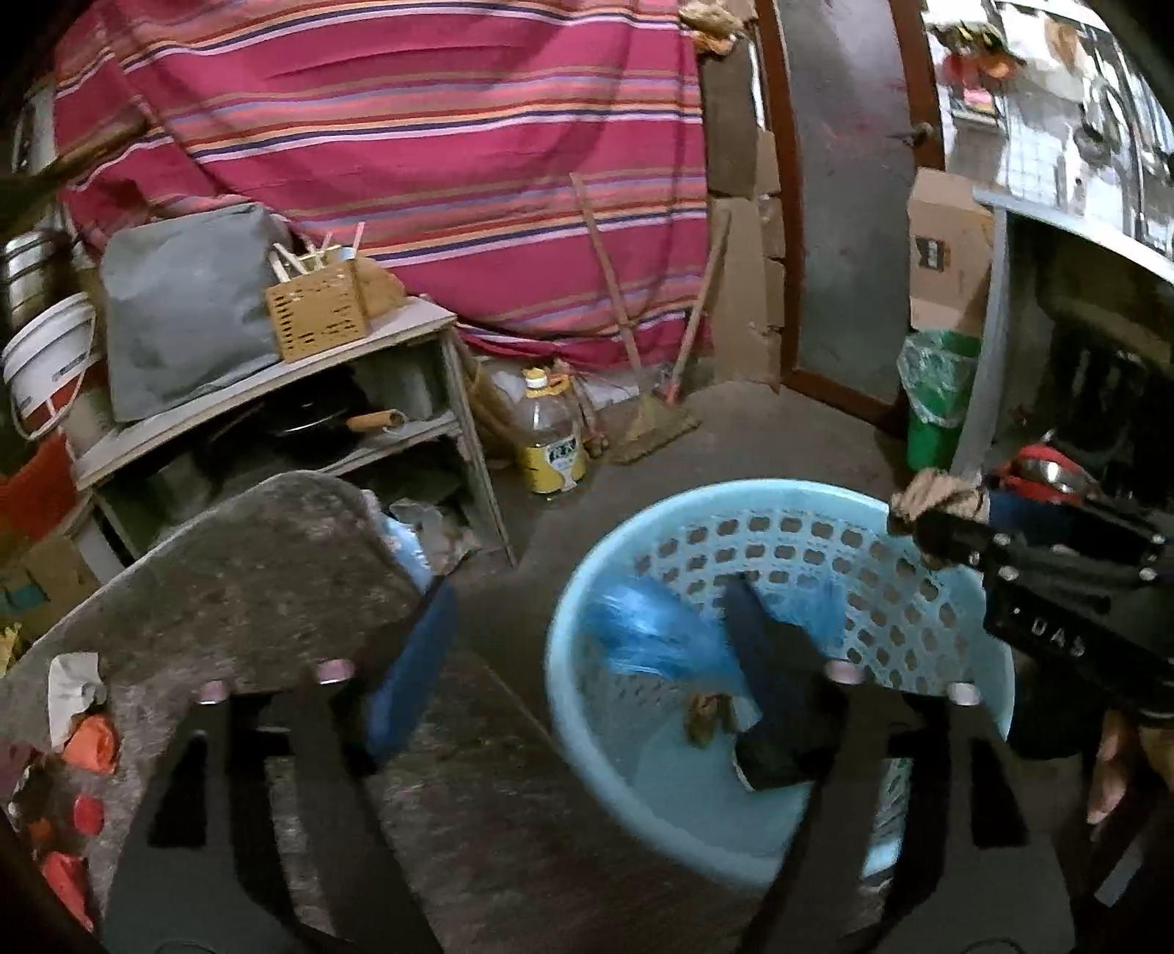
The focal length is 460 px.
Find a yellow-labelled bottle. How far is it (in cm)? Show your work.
Pixel: (552, 459)
Edges: (533, 368), (559, 492)
Span in pixels = √((559 − 533)² + (492 − 368)²) = 127 px
Actual span ≈ 30.6 cm
Depth = focal length × actual span / span in pixels = 460 × 30.6 / 127 = 110.8 cm
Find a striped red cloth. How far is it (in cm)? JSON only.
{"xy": [442, 124], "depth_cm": 81.6}
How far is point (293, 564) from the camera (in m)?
0.28
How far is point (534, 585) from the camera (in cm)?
92.9
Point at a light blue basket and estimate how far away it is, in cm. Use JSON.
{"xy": [915, 634], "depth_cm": 23.1}
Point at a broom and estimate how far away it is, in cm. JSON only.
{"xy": [658, 422], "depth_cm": 133.8}
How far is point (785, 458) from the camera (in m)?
1.22
